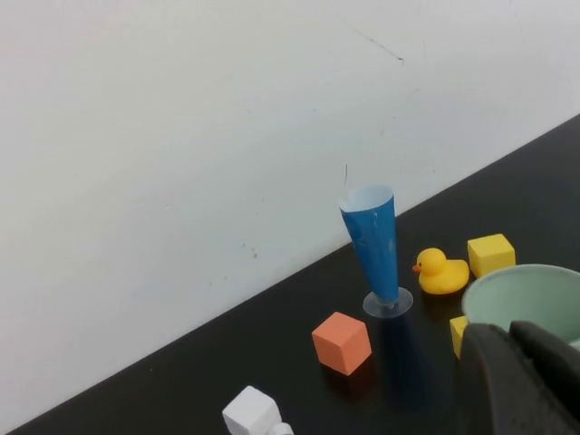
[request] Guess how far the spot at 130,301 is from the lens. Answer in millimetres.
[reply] approximately 603 mm
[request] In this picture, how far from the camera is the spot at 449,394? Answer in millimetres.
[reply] approximately 462 mm
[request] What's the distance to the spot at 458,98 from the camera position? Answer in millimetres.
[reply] approximately 794 mm
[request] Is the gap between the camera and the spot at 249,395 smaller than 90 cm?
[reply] yes
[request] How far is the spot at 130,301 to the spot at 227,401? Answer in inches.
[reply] approximately 6.4 in
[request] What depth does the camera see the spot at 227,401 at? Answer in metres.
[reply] approximately 0.521 m
